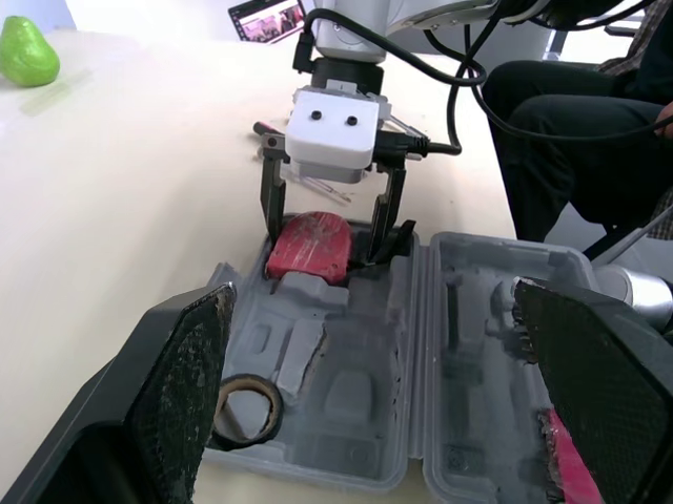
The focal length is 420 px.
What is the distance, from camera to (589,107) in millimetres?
815

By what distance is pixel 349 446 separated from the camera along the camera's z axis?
20.4cm

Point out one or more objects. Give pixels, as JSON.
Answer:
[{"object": "seated person", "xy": [590, 127]}]

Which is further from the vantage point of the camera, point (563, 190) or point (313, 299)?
point (563, 190)

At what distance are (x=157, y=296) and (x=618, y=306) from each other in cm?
28.0

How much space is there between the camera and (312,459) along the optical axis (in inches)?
7.91

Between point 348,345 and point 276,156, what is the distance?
130mm

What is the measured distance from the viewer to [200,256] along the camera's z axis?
12.53 inches

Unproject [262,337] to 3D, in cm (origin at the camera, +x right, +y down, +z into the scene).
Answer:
(-4.7, 5.2, 25.0)

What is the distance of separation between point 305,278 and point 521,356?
0.468 ft

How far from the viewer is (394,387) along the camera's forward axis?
227 mm

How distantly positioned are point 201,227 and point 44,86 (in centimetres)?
43.5

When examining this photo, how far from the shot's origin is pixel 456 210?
0.366m

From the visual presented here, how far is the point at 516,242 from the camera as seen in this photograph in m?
0.314

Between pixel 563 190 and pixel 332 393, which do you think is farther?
pixel 563 190

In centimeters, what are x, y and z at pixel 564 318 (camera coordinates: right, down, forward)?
(4.4, 1.3, 8.1)

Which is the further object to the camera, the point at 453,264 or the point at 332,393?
the point at 453,264

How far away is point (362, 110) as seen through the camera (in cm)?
21.6
